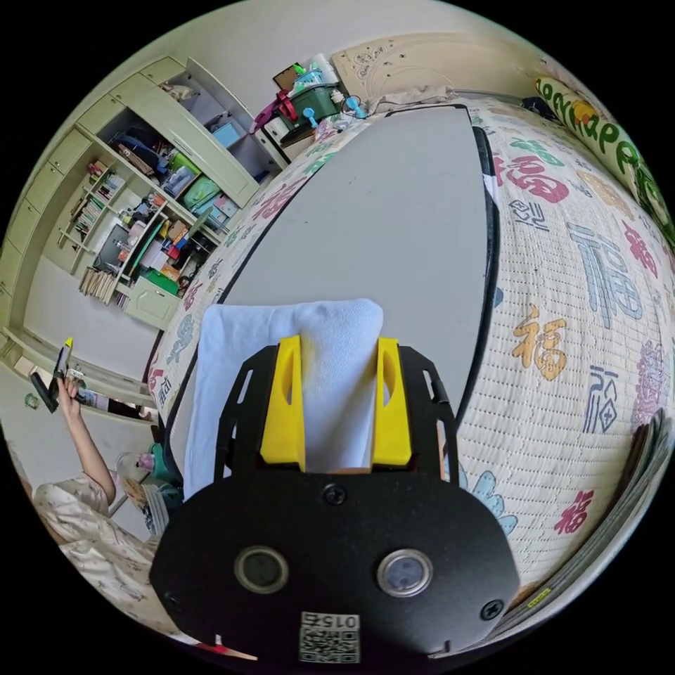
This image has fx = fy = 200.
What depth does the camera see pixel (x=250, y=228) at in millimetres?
897 mm.
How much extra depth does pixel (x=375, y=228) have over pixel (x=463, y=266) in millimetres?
128 mm.
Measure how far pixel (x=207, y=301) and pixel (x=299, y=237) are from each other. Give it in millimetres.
560 mm.
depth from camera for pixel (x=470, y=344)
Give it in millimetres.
249 mm.
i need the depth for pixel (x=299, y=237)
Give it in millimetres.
560 mm.
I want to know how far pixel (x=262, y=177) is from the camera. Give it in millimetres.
3201 mm.
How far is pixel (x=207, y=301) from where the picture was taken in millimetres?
807 mm.
